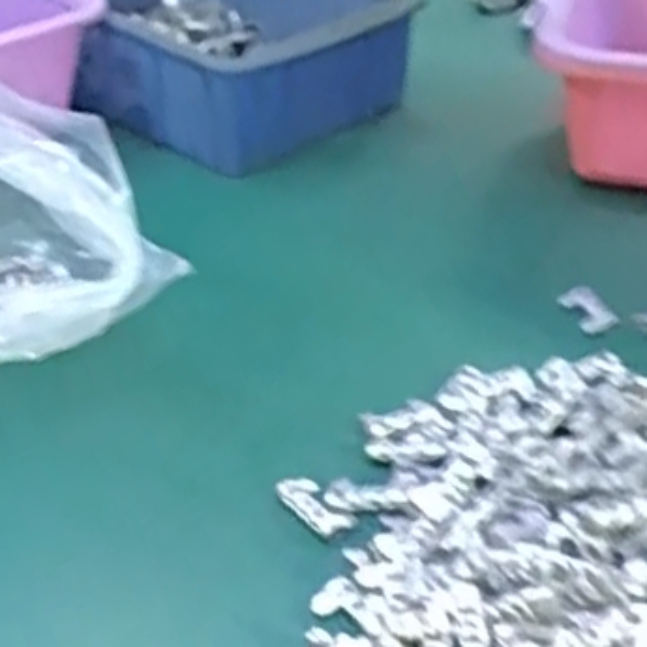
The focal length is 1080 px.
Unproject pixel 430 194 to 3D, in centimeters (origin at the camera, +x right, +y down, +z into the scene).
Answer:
(6.2, -7.5, 63.6)

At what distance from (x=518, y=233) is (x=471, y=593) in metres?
0.32

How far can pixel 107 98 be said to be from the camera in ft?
2.27

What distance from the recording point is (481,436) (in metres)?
0.43

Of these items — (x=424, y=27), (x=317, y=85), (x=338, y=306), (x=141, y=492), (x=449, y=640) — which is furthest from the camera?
(x=424, y=27)

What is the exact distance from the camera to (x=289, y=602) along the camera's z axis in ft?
1.21

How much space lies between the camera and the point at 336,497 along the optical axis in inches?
15.97

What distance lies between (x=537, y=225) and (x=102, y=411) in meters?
0.30

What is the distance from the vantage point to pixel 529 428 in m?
0.43

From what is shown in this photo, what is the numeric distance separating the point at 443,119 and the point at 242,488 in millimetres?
383

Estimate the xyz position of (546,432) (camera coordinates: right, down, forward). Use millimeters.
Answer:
(87, 42, 424)

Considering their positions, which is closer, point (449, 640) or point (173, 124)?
point (449, 640)

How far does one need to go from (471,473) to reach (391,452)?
0.04 metres

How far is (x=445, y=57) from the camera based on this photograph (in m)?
0.81

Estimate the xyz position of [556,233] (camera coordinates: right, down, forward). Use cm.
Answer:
(13.3, -5.1, 63.2)

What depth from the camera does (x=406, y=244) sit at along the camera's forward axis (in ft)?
1.92

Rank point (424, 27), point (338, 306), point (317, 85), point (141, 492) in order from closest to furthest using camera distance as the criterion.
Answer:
point (141, 492)
point (338, 306)
point (317, 85)
point (424, 27)

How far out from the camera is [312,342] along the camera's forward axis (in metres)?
0.51

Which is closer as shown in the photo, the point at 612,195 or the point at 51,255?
the point at 51,255

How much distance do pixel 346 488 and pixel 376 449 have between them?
0.03m

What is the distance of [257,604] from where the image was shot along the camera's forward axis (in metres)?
0.37

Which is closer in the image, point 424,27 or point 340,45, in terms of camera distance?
point 340,45

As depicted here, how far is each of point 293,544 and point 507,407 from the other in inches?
4.53
